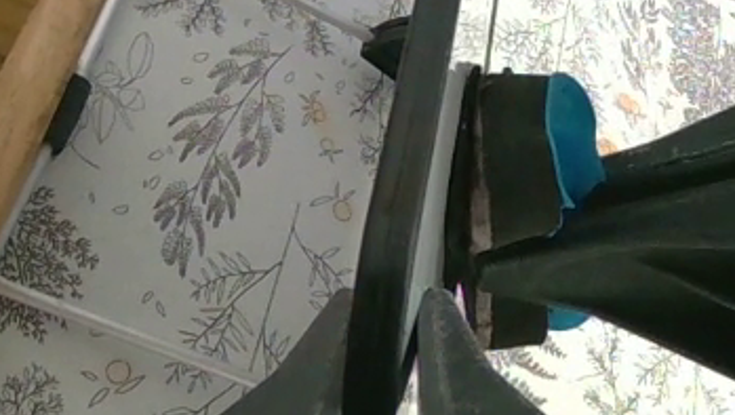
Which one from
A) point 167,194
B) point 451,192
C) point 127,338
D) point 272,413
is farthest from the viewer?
point 167,194

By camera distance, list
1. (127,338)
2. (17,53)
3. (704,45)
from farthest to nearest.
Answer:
(704,45) → (127,338) → (17,53)

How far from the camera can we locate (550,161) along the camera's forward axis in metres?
0.172

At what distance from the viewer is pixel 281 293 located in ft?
1.023

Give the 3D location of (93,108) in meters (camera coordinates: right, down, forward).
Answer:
(-0.090, -0.033, 0.300)

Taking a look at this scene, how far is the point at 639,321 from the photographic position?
0.200 m

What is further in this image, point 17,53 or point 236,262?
point 236,262

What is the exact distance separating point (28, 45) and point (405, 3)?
21.0cm

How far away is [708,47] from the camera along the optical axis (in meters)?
0.559

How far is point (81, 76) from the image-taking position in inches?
11.60

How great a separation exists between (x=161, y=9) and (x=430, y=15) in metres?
0.228

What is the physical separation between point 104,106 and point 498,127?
170mm

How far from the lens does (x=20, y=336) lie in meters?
0.259

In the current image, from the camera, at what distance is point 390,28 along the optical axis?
39.1 cm

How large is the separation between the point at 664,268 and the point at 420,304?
0.245ft

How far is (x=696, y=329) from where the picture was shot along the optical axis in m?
0.199

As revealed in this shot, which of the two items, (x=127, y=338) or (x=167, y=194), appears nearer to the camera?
(x=127, y=338)

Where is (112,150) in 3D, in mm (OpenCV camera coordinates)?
(-83, -19, 298)

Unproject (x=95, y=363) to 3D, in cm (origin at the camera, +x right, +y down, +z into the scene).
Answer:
(-7.9, 4.5, 26.8)

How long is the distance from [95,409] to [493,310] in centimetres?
12.5

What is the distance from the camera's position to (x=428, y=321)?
123 millimetres

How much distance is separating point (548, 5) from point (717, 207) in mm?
325

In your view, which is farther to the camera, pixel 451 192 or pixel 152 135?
pixel 152 135
